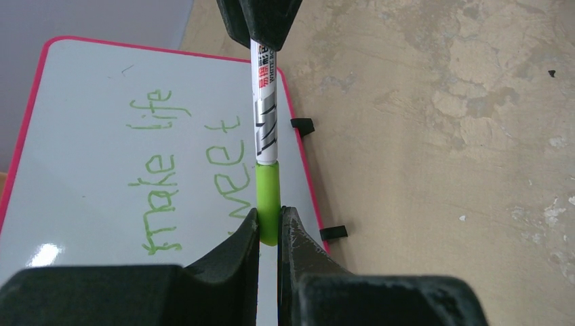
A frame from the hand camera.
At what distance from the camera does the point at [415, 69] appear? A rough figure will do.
about 364 millimetres
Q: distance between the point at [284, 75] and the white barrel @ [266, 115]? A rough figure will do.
about 387 millimetres
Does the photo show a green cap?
yes
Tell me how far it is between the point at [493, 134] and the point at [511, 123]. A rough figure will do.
about 19 millimetres
